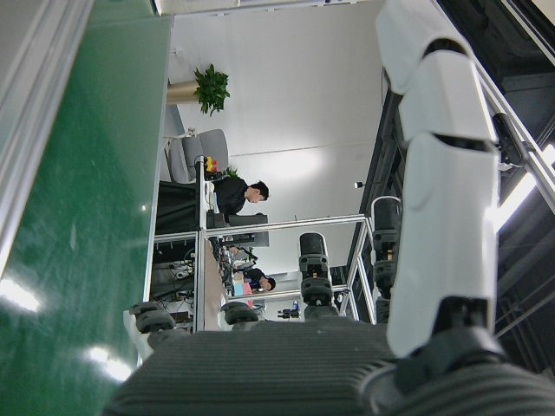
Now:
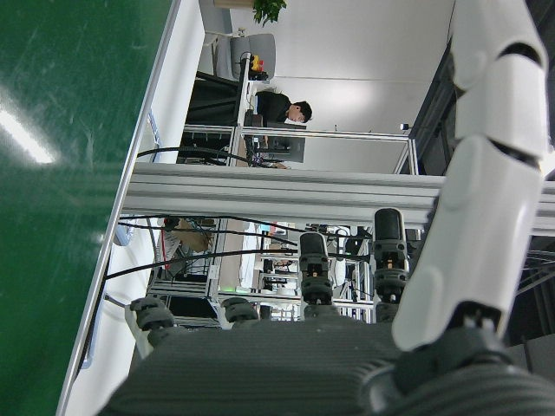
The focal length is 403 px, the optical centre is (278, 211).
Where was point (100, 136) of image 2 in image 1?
out of view
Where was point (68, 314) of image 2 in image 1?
out of view
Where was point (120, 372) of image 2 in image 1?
out of view
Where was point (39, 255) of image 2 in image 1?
out of view
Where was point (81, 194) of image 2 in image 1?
out of view
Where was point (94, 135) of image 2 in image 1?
out of view
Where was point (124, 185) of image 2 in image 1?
out of view
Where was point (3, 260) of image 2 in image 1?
out of view
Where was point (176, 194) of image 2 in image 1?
out of view
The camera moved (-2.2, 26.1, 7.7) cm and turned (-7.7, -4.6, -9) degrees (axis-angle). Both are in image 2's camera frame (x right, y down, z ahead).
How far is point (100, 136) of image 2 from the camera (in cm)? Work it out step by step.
In image 1: out of view, so can't triangulate
Depth ≈ 28.1 cm
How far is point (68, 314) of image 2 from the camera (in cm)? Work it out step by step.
In image 1: out of view, so can't triangulate
Depth ≈ 25.2 cm
